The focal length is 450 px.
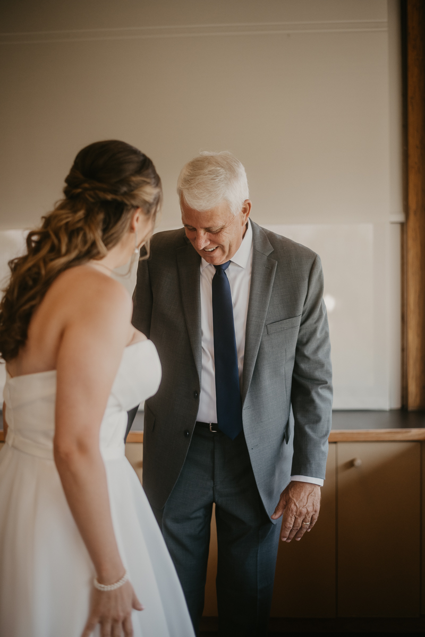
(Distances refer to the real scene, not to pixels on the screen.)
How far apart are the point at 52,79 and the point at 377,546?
275cm

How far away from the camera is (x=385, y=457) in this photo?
1.97 meters

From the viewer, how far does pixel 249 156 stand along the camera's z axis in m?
2.32

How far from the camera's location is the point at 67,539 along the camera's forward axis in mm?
924

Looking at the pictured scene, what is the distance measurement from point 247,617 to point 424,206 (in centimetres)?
202

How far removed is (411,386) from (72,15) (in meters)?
2.60

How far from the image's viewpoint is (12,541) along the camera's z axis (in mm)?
933

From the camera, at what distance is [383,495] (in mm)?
1971

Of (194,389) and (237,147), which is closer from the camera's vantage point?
(194,389)

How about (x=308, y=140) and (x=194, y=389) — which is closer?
(x=194, y=389)

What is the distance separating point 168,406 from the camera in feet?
4.59

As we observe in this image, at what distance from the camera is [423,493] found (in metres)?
1.97

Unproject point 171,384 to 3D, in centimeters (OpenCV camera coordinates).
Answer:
(-13, 20, 140)

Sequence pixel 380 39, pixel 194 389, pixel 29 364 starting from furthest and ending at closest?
pixel 380 39 > pixel 194 389 > pixel 29 364

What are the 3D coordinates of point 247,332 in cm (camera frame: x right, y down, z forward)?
(11, 4, 135)

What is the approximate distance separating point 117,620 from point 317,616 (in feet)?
4.93

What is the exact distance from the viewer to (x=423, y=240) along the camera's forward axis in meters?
2.33

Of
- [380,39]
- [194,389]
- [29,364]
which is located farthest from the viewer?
[380,39]

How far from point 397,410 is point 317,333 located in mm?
1240

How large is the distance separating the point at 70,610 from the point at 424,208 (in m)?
2.28

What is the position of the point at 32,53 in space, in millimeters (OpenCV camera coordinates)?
(-932, -1368, 2316)

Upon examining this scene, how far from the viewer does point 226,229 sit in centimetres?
134

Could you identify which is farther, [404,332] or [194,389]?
[404,332]
